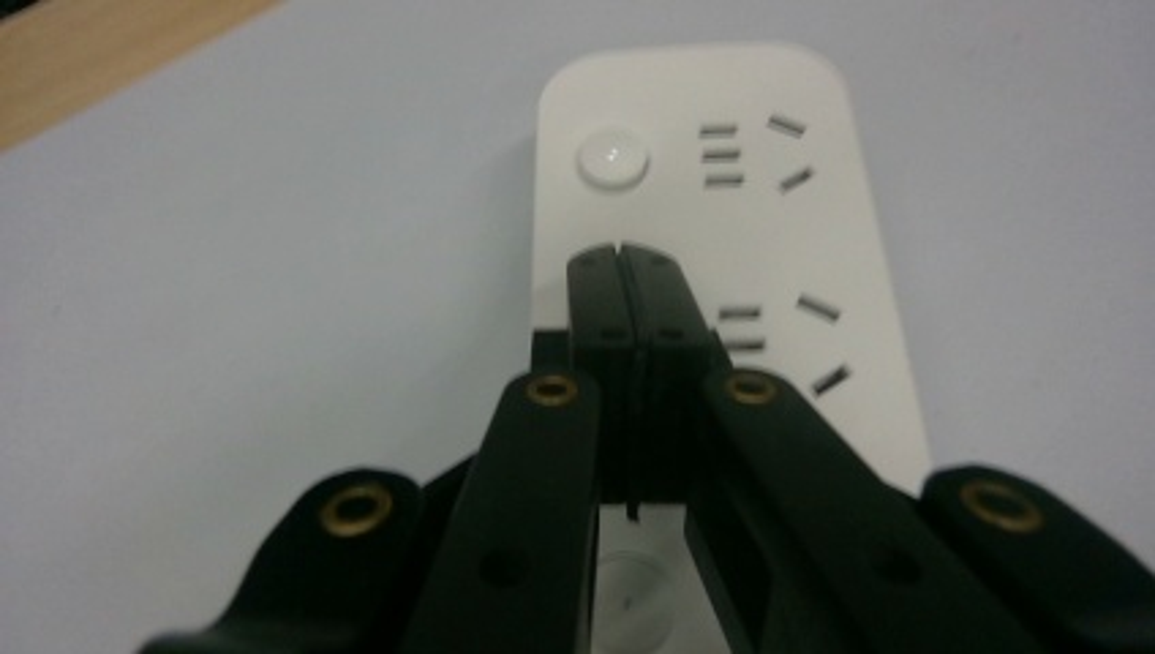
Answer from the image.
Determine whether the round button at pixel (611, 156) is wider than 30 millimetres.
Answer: no
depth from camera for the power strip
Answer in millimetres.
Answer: 126 millimetres
